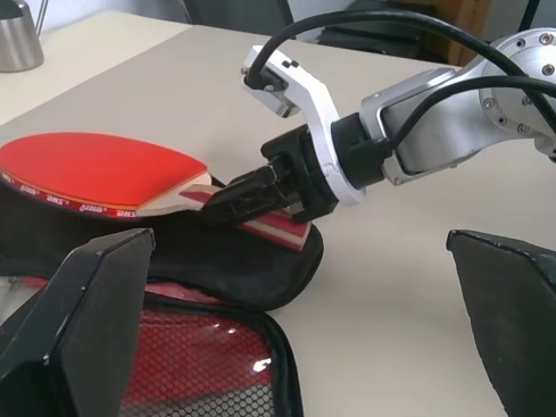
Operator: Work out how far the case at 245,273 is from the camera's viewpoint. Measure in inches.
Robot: 11.7 inches
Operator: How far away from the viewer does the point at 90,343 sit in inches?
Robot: 2.6 inches
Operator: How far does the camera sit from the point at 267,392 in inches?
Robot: 9.5 inches
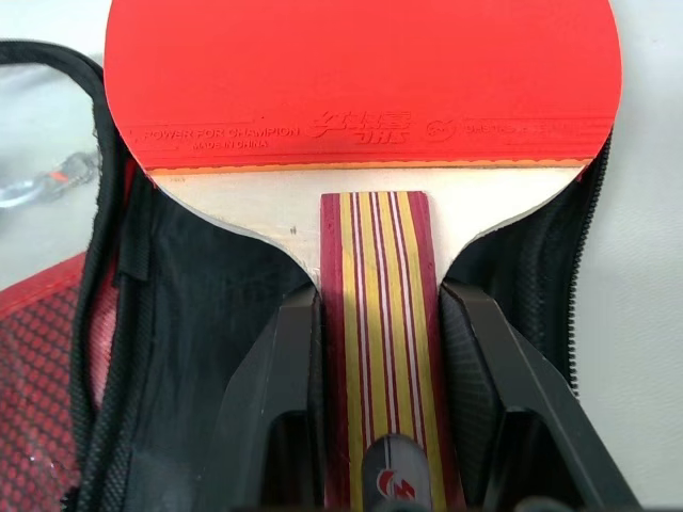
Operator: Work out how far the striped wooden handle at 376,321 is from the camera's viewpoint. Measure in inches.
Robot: 3.2 inches
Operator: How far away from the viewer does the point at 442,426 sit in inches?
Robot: 2.9 inches
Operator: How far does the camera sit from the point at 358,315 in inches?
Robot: 3.2 inches
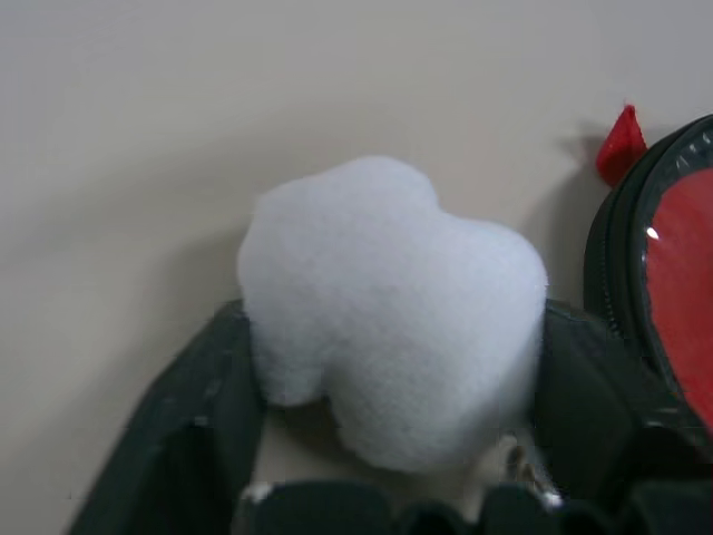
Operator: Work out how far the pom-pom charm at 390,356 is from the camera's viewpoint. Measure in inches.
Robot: 2.9 inches
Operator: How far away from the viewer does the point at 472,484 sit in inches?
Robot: 3.6 inches
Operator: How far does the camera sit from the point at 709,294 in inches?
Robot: 4.8 inches
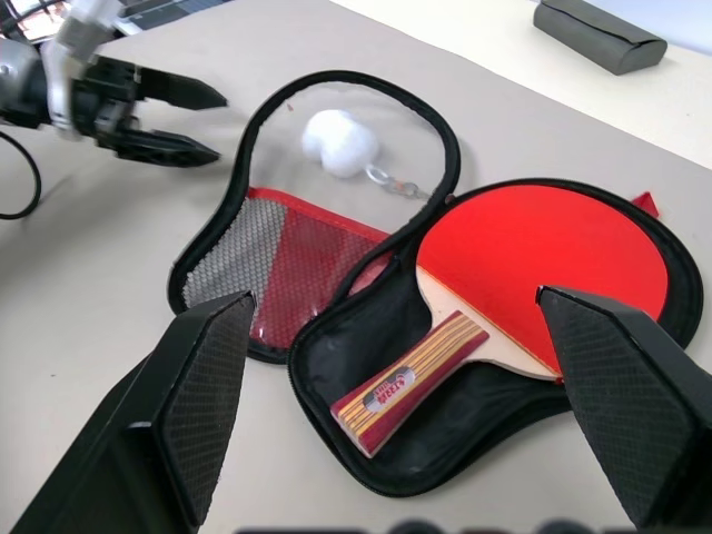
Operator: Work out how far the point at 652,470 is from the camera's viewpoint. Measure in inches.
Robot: 2.6 inches
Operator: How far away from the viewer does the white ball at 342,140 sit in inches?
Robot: 13.9 inches
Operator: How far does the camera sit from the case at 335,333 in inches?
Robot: 10.6 inches
